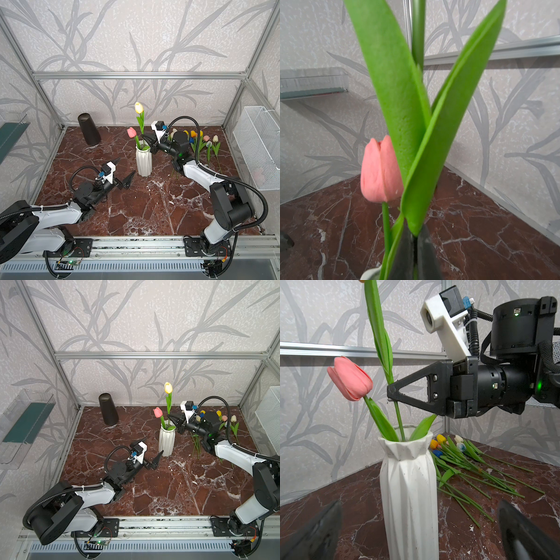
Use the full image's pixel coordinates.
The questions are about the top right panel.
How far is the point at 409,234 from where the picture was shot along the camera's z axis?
0.268 feet

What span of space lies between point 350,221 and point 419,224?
0.465 meters

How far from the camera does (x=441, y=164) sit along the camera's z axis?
71mm

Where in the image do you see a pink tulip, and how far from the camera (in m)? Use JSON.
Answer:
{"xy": [380, 170], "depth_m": 0.109}

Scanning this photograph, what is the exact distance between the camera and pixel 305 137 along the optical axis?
23.17 inches

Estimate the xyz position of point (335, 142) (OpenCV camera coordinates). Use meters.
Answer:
(-0.362, 0.011, 0.653)

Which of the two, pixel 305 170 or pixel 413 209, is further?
pixel 305 170

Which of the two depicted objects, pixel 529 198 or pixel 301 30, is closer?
pixel 529 198

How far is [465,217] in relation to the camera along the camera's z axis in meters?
0.445

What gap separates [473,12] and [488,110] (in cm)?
25.5

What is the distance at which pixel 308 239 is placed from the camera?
414 mm

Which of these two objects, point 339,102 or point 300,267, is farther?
point 339,102

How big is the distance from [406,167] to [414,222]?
2.8 cm

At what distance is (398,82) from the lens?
59mm

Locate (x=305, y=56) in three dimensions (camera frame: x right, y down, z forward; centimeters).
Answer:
(-39.0, -26.8, 52.3)

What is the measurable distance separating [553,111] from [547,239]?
27.7 centimetres

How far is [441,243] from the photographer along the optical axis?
38.4 cm

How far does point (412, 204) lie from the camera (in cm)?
7.5
